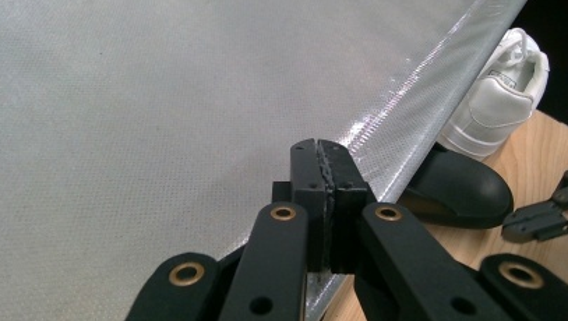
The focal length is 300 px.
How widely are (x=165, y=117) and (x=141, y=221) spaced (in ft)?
0.151

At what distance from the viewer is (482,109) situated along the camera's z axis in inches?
12.85

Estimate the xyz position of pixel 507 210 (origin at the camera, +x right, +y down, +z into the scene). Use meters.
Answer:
(0.220, 0.049, 0.294)

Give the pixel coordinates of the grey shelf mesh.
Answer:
(165,120)

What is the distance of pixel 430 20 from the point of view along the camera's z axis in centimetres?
19.3

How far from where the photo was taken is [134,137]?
12.6 centimetres

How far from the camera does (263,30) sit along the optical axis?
166 millimetres

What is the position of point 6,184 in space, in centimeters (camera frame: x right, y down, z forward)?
(-10.0, 0.9, 10.9)

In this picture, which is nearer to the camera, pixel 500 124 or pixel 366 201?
pixel 366 201

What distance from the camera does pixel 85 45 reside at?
0.462ft

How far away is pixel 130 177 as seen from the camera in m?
0.118

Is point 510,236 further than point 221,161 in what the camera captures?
Yes

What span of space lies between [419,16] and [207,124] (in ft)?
0.510

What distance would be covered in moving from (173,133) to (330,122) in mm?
71

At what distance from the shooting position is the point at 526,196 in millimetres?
365

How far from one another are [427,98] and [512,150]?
13.97 inches

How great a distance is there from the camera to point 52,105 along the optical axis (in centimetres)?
12.6

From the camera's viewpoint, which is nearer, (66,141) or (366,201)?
(366,201)
